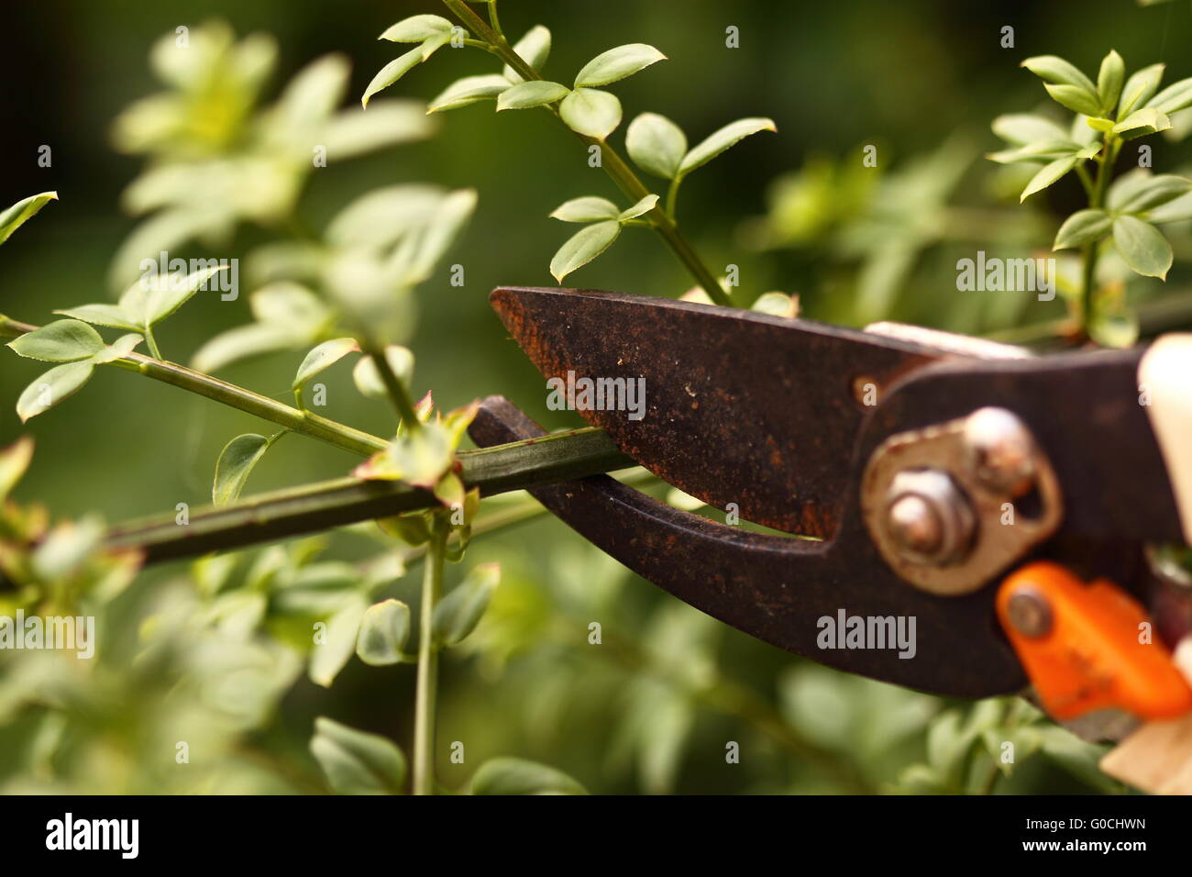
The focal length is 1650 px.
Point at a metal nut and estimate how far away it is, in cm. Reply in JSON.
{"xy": [929, 516], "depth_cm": 21.4}
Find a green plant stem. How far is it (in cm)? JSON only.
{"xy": [365, 499], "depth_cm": 21.3}
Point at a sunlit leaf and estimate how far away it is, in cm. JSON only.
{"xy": [357, 759], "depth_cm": 22.3}
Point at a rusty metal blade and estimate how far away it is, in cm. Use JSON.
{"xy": [722, 392], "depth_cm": 23.2}
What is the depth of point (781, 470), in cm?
23.1
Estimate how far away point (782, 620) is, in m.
0.23
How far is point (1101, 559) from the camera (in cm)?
21.4
